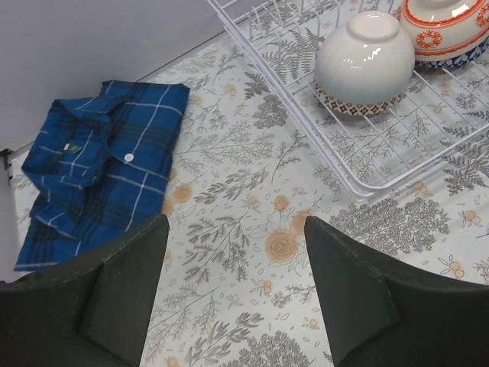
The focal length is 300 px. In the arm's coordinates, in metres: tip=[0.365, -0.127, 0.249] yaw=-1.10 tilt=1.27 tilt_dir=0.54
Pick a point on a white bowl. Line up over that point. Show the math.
White bowl: pixel (365, 59)
Where the gripper would land: (282, 272)
Gap right in the image ≈ 0.112 m
Gap up in the image ≈ 0.214 m
Image right, in the arm's axes = (cos(yaw), sin(yaw)) = (cos(-1.10), sin(-1.10)) = (0.454, -0.891)
Image up, in the arm's axes = (-sin(yaw), cos(yaw)) = (0.891, 0.454)
Move = gap right · image right + gap up · image up = 0.112 · (0.454, -0.891) + 0.214 · (0.891, 0.454) = (0.242, -0.003) m
Target = tip + move = (0.365, -0.127) + (0.242, -0.003) = (0.607, -0.130) m
Length of the move = √(0.242² + (-0.003)²) = 0.242 m
Lined up before the move (within 0.02 m)? 0.242 ≥ 0.02, so no
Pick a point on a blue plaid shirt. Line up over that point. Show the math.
Blue plaid shirt: pixel (97, 164)
Where the gripper would land: (282, 272)
Gap right in the image ≈ -0.260 m
Gap up in the image ≈ 0.156 m
Image right, in the arm's axes = (cos(yaw), sin(yaw)) = (cos(-1.10), sin(-1.10)) = (0.454, -0.891)
Image up, in the arm's axes = (-sin(yaw), cos(yaw)) = (0.891, 0.454)
Move = gap right · image right + gap up · image up = -0.260 · (0.454, -0.891) + 0.156 · (0.891, 0.454) = (0.021, 0.302) m
Target = tip + move = (0.365, -0.127) + (0.021, 0.302) = (0.386, 0.175) m
Length of the move = √(0.021² + 0.302²) = 0.303 m
Lined up before the move (within 0.02 m)? 0.303 ≥ 0.02, so no
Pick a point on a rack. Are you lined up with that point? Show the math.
Rack: pixel (377, 152)
Where the gripper would land: (282, 272)
Gap right in the image ≈ 0.129 m
Gap up in the image ≈ 0.144 m
Image right, in the arm's axes = (cos(yaw), sin(yaw)) = (cos(-1.10), sin(-1.10)) = (0.454, -0.891)
Image up, in the arm's axes = (-sin(yaw), cos(yaw)) = (0.891, 0.454)
Move = gap right · image right + gap up · image up = 0.129 · (0.454, -0.891) + 0.144 · (0.891, 0.454) = (0.187, -0.050) m
Target = tip + move = (0.365, -0.127) + (0.187, -0.050) = (0.552, -0.177) m
Length of the move = √(0.187² + (-0.050)²) = 0.194 m
Lined up (within 0.02 m)? 0.194 ≥ 0.02, so no
